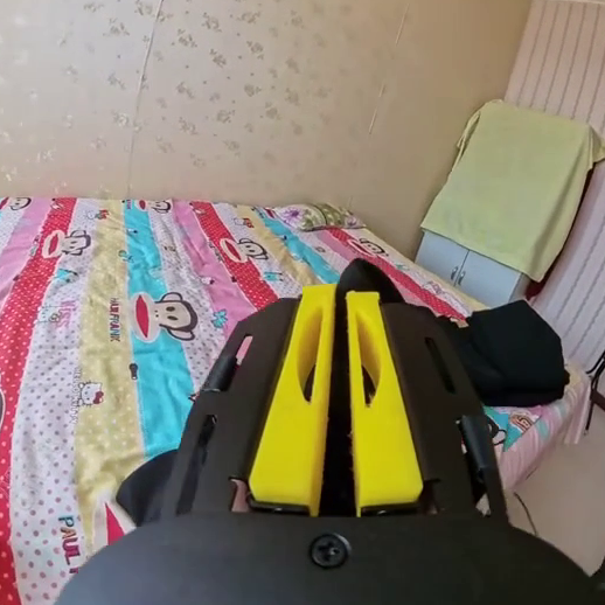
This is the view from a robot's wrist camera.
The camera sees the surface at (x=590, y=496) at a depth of 1.434 m.
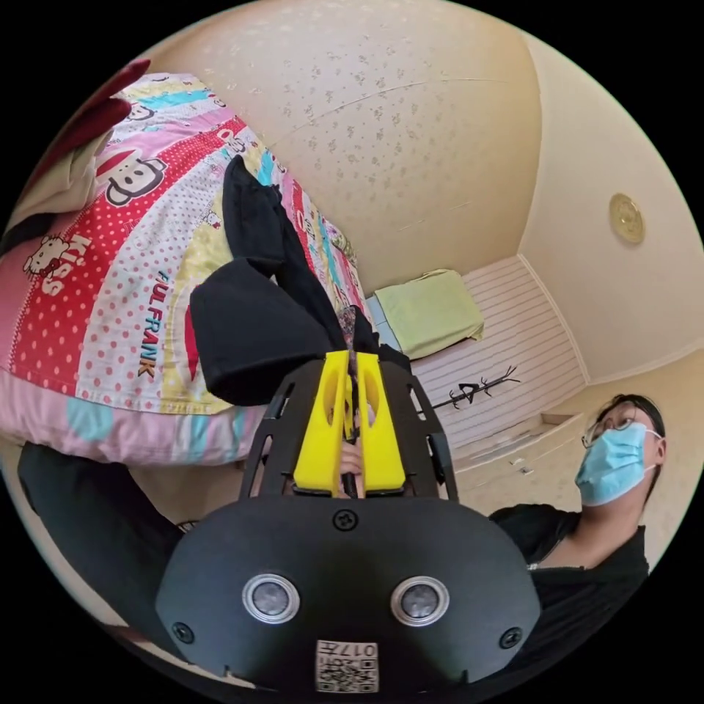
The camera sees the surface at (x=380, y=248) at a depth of 2.372 m.
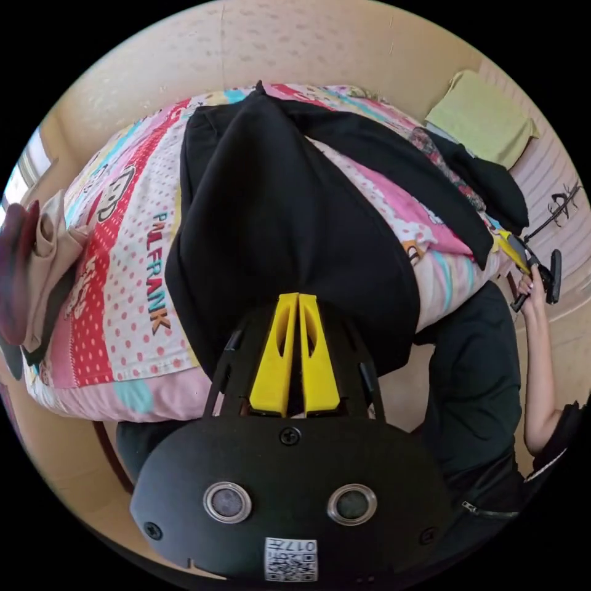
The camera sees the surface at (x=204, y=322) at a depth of 0.166 m.
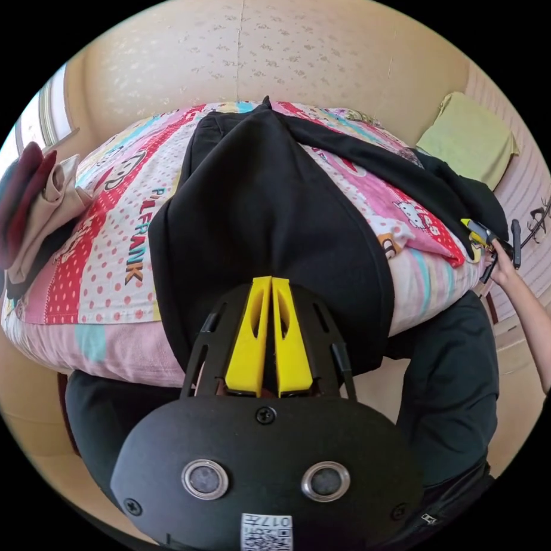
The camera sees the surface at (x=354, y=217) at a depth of 0.238 m.
